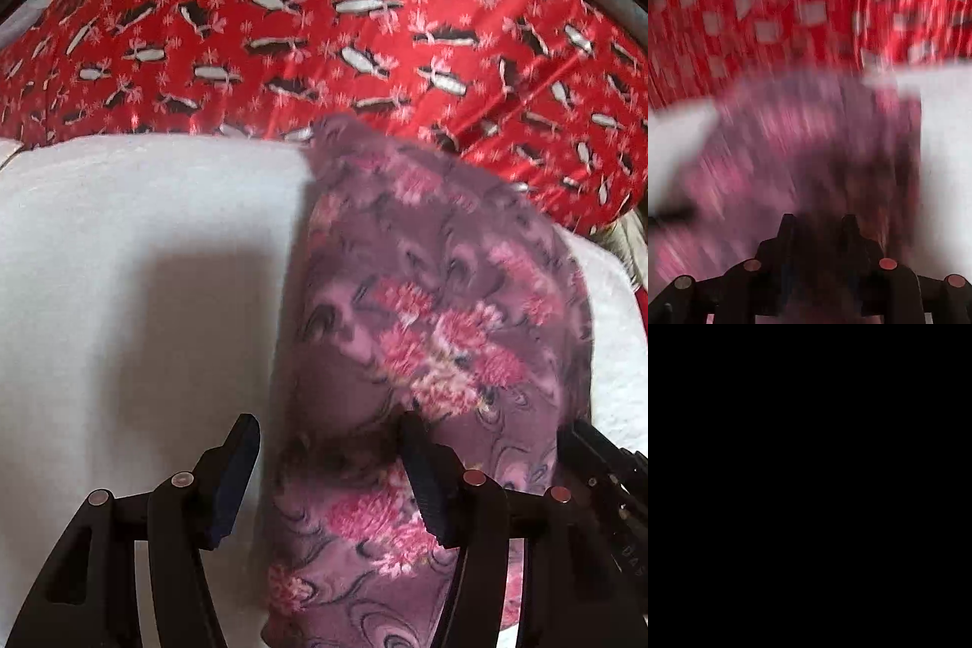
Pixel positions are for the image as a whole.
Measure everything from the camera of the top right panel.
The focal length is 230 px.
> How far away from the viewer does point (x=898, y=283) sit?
2.5 in
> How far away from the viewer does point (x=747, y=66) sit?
16.2 in
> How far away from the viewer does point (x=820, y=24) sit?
12.3 in
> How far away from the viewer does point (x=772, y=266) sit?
3.1 in
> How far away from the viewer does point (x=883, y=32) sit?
11.6 in
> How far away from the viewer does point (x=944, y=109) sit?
7.5 in
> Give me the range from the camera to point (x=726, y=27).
13.7 in
